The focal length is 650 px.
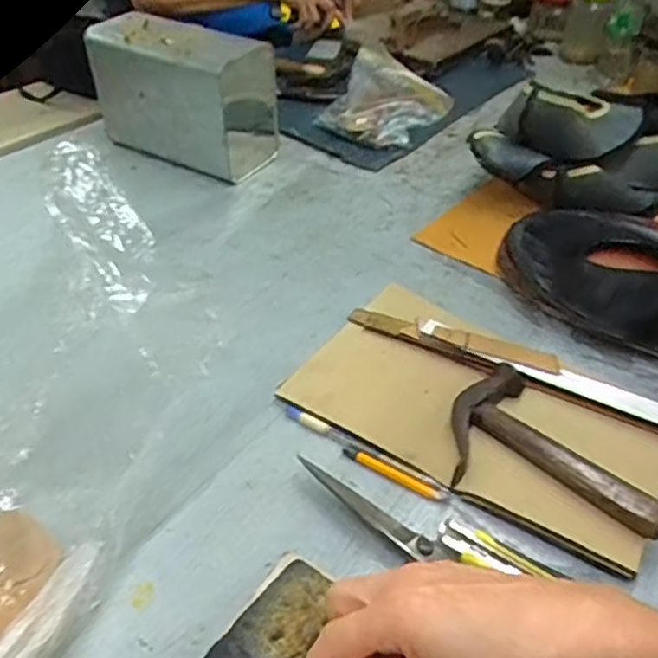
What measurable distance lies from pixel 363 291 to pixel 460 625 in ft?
1.40

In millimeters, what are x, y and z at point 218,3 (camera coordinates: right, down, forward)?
(-213, -627, 1245)

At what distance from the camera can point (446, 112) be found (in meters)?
0.97

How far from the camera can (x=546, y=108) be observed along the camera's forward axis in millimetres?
872

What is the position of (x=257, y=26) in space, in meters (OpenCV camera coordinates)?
(-0.137, -0.579, 1.234)

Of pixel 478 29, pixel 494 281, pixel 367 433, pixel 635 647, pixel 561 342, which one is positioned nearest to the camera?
pixel 635 647

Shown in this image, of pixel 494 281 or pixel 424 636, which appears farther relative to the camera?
pixel 494 281

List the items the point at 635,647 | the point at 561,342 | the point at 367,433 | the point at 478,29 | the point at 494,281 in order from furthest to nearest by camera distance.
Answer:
the point at 478,29 → the point at 494,281 → the point at 561,342 → the point at 367,433 → the point at 635,647

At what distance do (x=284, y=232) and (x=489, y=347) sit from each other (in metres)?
0.30

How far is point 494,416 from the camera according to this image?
0.52 m

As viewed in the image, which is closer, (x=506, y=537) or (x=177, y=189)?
(x=506, y=537)

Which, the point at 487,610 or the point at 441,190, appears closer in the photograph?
the point at 487,610

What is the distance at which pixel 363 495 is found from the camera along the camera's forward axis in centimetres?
47.7

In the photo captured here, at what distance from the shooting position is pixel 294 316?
649 mm

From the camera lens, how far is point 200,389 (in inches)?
21.41

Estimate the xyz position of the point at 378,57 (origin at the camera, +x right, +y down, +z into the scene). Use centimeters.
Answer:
(7.7, -42.2, 100.5)

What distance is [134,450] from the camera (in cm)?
49.6

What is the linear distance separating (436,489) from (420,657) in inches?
8.09

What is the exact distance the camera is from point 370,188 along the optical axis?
0.86 m

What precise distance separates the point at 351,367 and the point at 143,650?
0.28 meters

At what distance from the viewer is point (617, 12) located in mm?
1168

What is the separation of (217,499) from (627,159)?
698mm

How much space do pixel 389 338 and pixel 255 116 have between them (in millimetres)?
423
